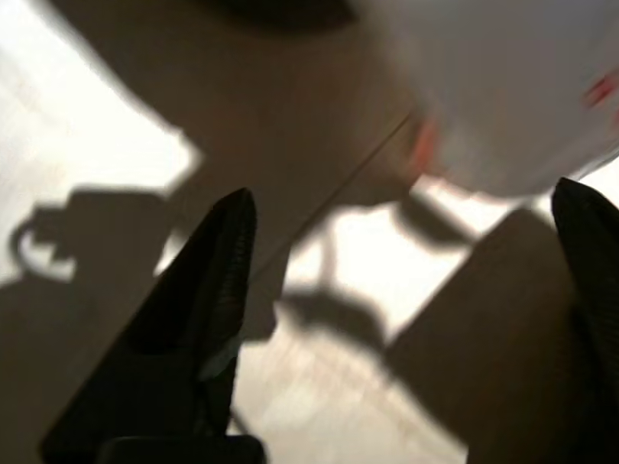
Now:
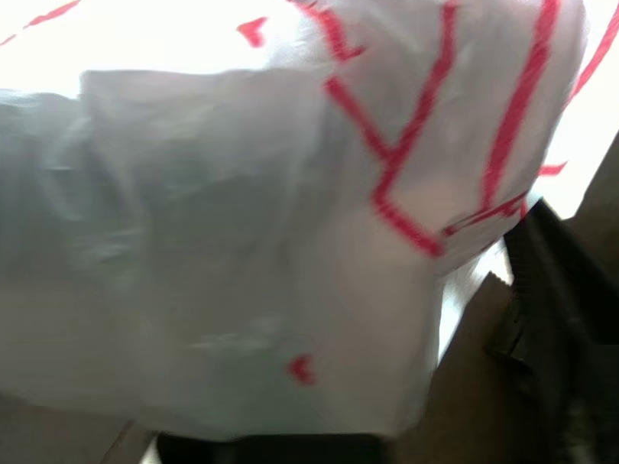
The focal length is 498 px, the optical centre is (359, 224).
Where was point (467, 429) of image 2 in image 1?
[534, 393]
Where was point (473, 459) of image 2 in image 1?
[535, 424]
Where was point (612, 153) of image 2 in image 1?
out of view
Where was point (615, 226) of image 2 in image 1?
out of view
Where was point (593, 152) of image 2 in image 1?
out of view
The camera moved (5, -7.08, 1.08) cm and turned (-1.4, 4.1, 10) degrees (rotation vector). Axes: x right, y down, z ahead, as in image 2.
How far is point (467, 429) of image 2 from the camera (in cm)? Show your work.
Match in image 1: (534, 393)
Lens distortion: small
Corrected for the turn = (534, 393) rotated by (1.4, -4.1, -10) degrees = (519, 347)
Disparity in y = 347 - 429 = -82 px
Pixels from centre = 347 - 224 = 123 px
Depth = (focal length * move down - pixels from centre * move ahead) / disparity = (498 * (-7.08) - 123 * 1.08) / (-82) = (-3525.84 - 132.84) / (-82) = -3658.68 / (-82) = 44.6 cm
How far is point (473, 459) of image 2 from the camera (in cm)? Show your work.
Match in image 1: (535, 424)
Lens distortion: small
Corrected for the turn = (535, 424) rotated by (1.4, -4.1, -10) degrees = (524, 376)
Disparity in y = 376 - 459 = -83 px
Pixels from centre = 376 - 224 = 152 px
Depth = (focal length * move down - pixels from centre * move ahead) / disparity = (498 * (-7.08) - 152 * 1.08) / (-83) = (-3525.84 - 164.16) / (-83) = -3690 / (-83) = 44.5 cm
